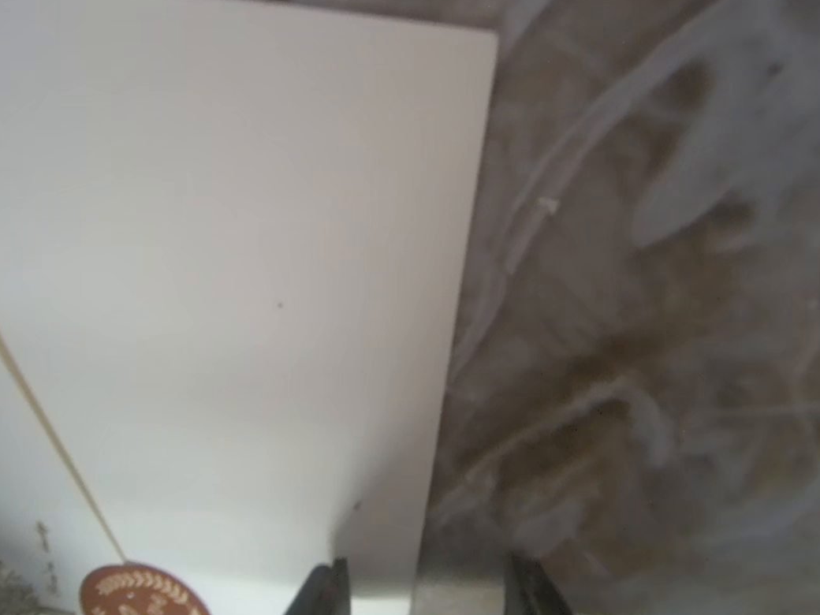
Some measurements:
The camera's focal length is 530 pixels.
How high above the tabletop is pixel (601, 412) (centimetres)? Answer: 0.0 cm
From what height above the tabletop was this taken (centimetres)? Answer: 7.0 cm
